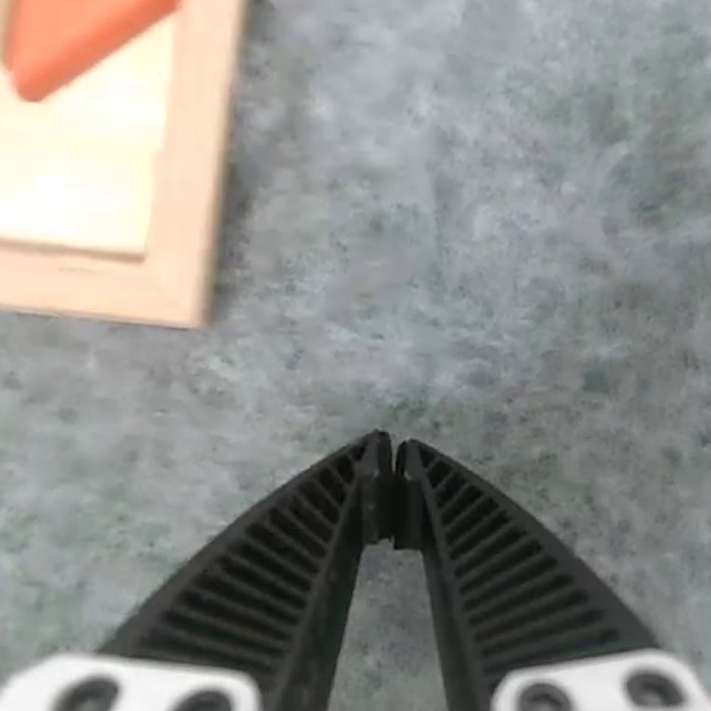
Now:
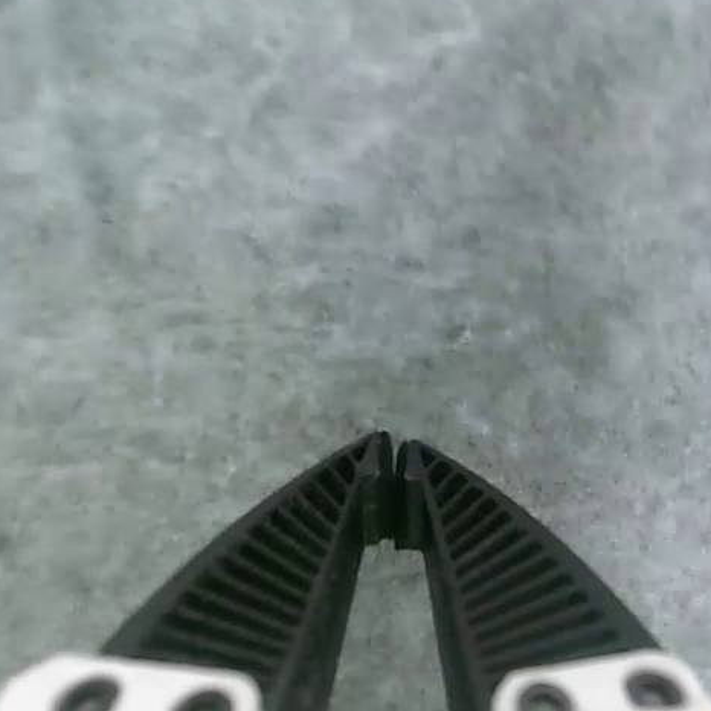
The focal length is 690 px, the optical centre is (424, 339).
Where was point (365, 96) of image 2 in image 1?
[696, 188]
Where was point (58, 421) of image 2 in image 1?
[335, 412]
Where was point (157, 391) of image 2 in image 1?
[429, 411]
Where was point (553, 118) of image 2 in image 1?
out of view
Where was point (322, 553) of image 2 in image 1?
on the gripper
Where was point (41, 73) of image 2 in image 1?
[417, 80]
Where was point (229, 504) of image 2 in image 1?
hidden
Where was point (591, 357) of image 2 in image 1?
out of view
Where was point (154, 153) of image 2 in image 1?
[493, 185]
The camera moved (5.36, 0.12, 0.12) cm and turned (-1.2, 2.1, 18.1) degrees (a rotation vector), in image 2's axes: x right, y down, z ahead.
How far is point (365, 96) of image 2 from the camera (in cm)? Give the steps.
Match in image 1: (696, 188)
Lens distortion: small
Corrected for the turn = (696, 188) rotated by (1.2, -2.1, -18.1) degrees = (607, 102)
Disparity in x = 607 - 365 = 242 px
Pixels from centre = 607 - 424 = 183 px
Depth = (focal length × move right - pixels from centre × move ahead) / disparity = (690 × 5.36 - 183 × 0.12) / 242 = (3698.4 - 21.96) / 242 = 3676.44 / 242 = 15.2 cm
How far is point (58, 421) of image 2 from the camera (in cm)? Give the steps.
Match in image 1: (335, 412)
Lens distortion: small
Corrected for the turn = (335, 412) rotated by (1.2, -2.1, -18.1) degrees = (335, 426)
Disparity in x = 335 - 58 = 277 px
Pixels from centre = 335 - 424 = -89 px
Depth = (focal length × move right - pixels from centre × move ahead) / disparity = (690 × 5.36 - (-89) × 0.12) / 277 = (3698.4 - (-10.68)) / 277 = 3709.08 / 277 = 13.4 cm
